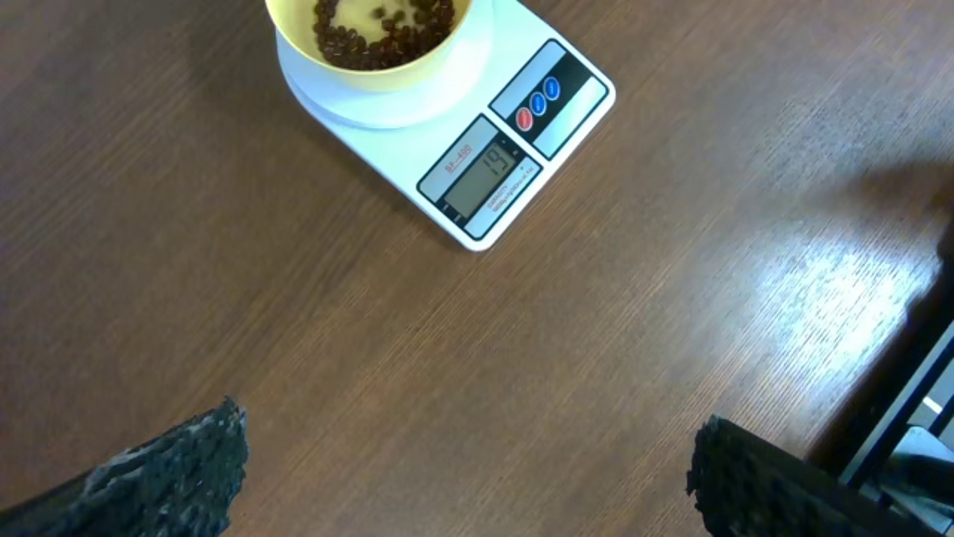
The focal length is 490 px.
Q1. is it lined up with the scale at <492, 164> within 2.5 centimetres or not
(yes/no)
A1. Yes.

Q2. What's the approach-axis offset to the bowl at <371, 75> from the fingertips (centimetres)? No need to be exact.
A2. 21

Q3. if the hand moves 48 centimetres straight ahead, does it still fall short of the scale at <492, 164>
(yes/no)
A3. No.

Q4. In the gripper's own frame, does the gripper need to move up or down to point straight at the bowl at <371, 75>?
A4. up

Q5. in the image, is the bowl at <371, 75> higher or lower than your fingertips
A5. Higher.

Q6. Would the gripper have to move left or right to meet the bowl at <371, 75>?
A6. left

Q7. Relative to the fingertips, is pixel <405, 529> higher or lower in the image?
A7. Lower.

